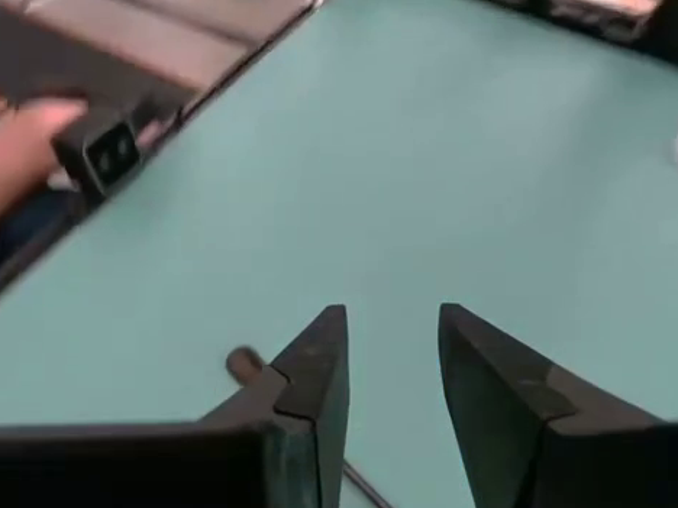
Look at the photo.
distance from camera to pixel (x=393, y=268)? Give it in centimeters. Tell me briefly. Answer: The range from the camera to pixel (x=393, y=268) is 33.2 centimeters.
Estimate depth: pixel (x=74, y=81). Give it in centimeters. Tell me briefly. Answer: The range from the camera to pixel (x=74, y=81) is 44.4 centimeters.
Depth comparison between pixel (x=375, y=152) and pixel (x=530, y=391): which is farther? Tell me briefly. Answer: Of pixel (x=375, y=152) and pixel (x=530, y=391), the camera is farther from pixel (x=375, y=152).
Is pixel (x=210, y=89) at less than 20 centimeters from the camera? Answer: Nope.
How far into the scene is pixel (x=112, y=89), counting from the camera? Give it in centimeters. Tell me briefly. Answer: The estimated depth of pixel (x=112, y=89) from the camera is 43.9 centimeters.
What's the spatial distance between pixel (x=112, y=89) and pixel (x=530, y=391)? Give it in centimeters. Tell me briefly. Answer: Taking depth into account, pixel (x=112, y=89) and pixel (x=530, y=391) are 47.7 centimeters apart.
I need the actual distance from pixel (x=74, y=81) to pixel (x=210, y=89), not the on-screen one. Give it in centimeters. Tell me briefly. Answer: The estimated distance from pixel (x=210, y=89) to pixel (x=74, y=81) is 13.3 centimeters.
please estimate depth for pixel (x=239, y=222)
Give it in centimeters. Tell me briefly. Answer: Pixel (x=239, y=222) lies at roughly 34.4 centimeters from the camera.
